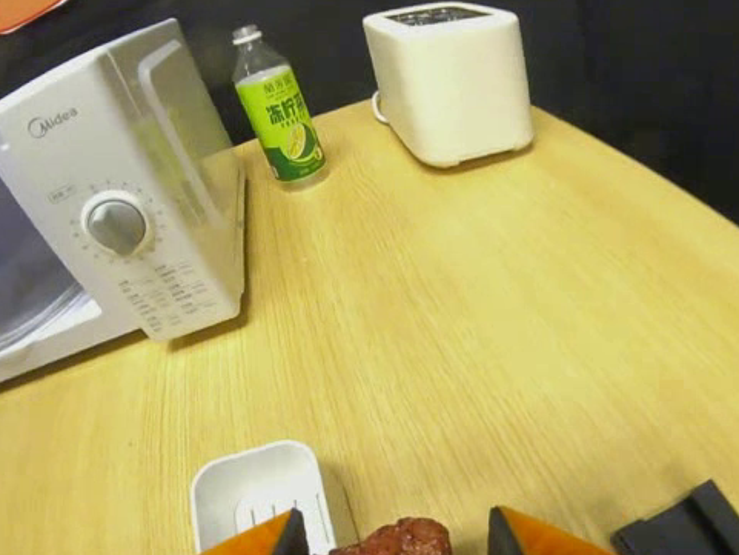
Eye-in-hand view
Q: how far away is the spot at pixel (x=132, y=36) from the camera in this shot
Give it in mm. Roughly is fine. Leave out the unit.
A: 268
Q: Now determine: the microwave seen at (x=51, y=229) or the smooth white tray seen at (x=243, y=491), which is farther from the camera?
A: microwave
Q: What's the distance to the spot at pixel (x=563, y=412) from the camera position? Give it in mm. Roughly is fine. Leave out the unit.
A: 223
